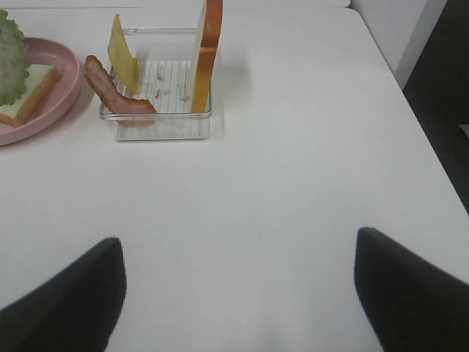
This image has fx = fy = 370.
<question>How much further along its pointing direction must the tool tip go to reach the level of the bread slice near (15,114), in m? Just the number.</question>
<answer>0.357</answer>
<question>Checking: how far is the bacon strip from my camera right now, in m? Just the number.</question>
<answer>0.447</answer>
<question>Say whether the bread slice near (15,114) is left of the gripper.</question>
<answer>Yes</answer>
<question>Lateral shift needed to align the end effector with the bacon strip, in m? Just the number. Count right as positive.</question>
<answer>-0.132</answer>
